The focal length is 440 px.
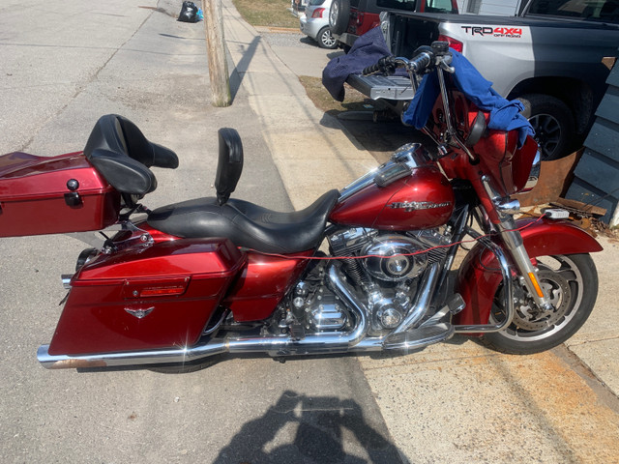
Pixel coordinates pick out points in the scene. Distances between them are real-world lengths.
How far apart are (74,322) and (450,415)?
198 cm

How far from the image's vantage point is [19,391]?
2.41 meters

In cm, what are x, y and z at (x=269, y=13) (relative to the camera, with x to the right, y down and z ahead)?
(-191, -1041, 2100)

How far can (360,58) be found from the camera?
5.73 meters

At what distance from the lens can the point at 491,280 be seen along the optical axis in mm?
2477

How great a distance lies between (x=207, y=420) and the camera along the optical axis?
7.68 feet

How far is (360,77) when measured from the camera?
5391 mm

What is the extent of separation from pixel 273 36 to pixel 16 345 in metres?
14.8

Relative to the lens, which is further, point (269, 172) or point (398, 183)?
point (269, 172)

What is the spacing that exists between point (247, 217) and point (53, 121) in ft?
17.2

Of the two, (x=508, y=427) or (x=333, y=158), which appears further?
(x=333, y=158)

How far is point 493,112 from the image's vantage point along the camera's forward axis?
1959 mm

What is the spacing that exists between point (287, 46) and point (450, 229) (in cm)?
1255

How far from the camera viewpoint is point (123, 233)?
218 cm

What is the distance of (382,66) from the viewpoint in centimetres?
231

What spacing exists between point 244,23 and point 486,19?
589 inches

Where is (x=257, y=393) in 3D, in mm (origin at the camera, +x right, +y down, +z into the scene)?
(-293, 916, 2498)

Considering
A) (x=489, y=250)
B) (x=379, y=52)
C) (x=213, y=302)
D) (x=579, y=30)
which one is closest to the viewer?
(x=213, y=302)

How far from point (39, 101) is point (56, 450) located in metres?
6.30

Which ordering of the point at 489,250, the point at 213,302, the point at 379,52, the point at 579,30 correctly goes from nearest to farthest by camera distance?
1. the point at 213,302
2. the point at 489,250
3. the point at 579,30
4. the point at 379,52

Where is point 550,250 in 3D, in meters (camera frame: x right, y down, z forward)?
(1.34, 0.10, 2.46)

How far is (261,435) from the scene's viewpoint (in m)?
2.28
